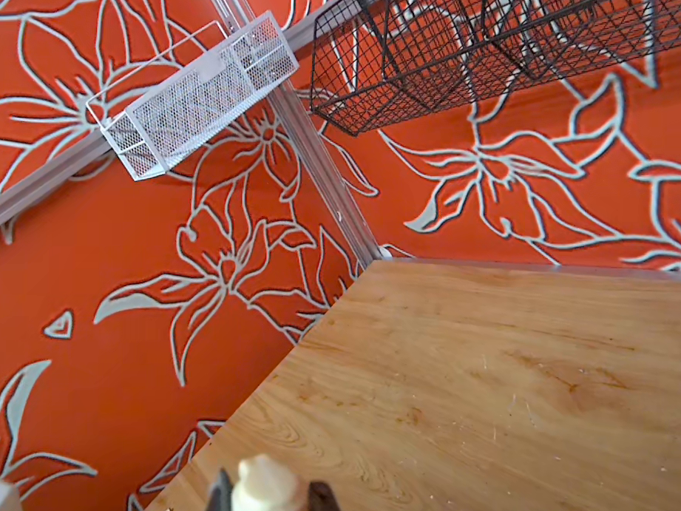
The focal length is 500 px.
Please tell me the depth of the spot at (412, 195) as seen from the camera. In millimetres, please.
808 millimetres.
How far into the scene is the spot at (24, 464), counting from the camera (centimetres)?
62.6 centimetres.
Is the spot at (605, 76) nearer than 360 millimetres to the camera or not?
No.
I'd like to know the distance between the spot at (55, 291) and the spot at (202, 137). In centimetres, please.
28.6 centimetres.
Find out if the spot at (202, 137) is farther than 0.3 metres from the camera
Yes.
